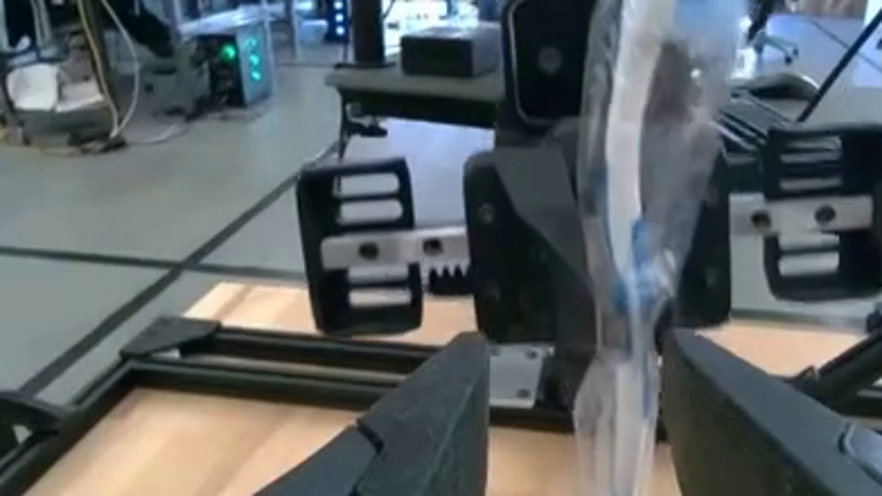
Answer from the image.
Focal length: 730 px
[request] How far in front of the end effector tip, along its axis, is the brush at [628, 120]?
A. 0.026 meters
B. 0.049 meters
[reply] A. 0.026 meters
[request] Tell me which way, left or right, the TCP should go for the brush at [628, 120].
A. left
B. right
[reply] B. right
